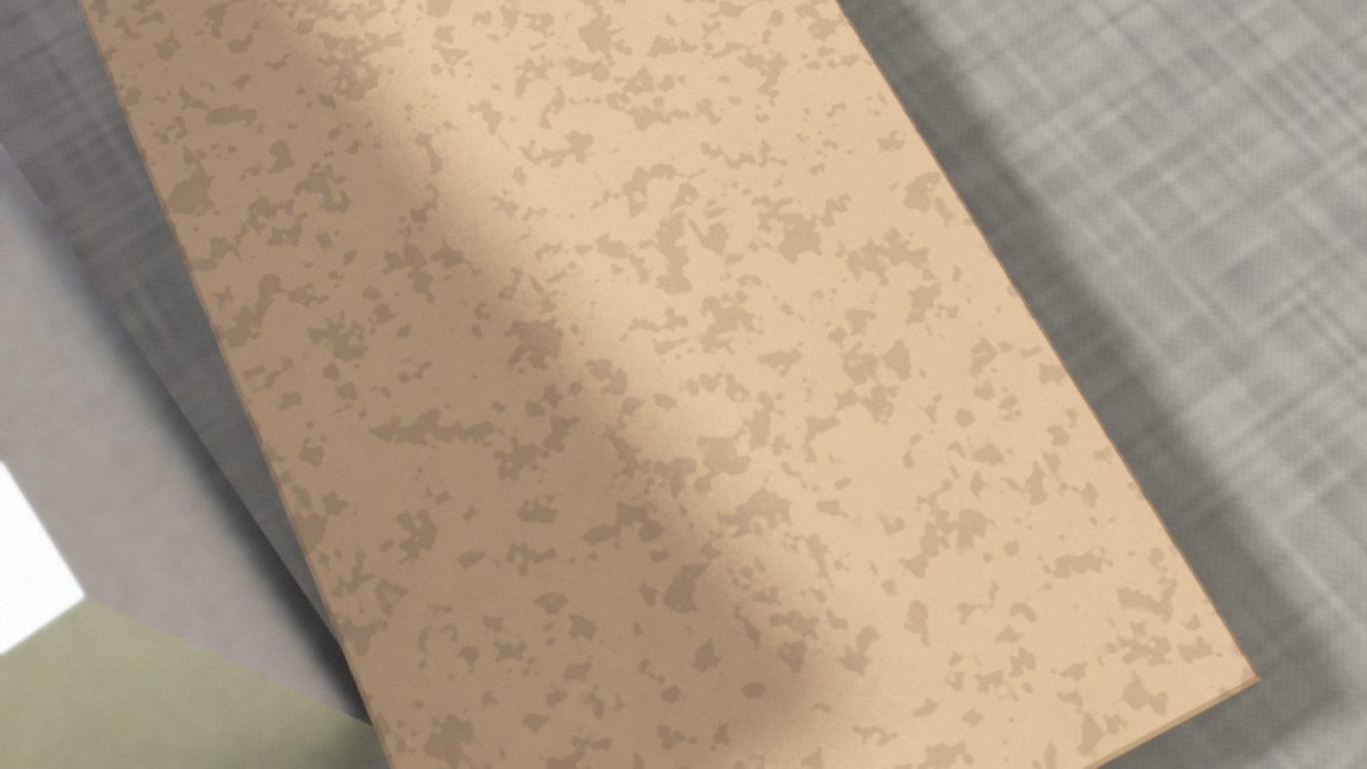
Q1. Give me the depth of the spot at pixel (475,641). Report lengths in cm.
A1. about 18.6 cm

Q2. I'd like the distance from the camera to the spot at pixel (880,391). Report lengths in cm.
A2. about 19.7 cm

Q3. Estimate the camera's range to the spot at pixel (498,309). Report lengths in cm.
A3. about 20.2 cm

